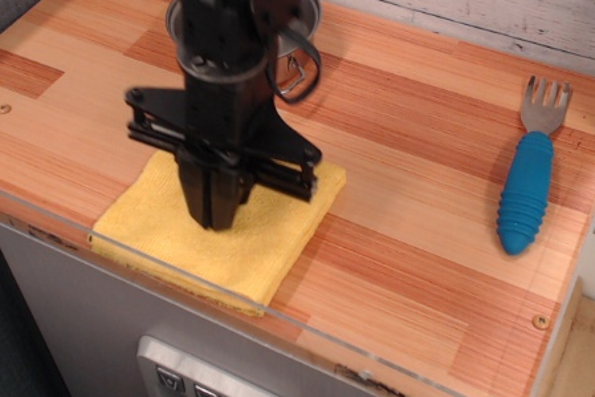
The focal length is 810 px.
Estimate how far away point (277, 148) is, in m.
0.379
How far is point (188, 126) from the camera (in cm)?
38.3
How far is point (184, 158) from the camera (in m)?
0.395
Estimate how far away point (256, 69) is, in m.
0.352
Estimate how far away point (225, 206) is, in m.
0.409
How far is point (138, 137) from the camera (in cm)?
41.3
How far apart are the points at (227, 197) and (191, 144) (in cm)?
3.2
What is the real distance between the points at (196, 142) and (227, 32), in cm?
8.1
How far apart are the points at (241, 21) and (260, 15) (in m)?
0.010
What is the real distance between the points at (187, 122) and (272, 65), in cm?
5.0
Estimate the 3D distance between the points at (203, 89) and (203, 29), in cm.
3.3
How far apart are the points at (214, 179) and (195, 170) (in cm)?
3.4
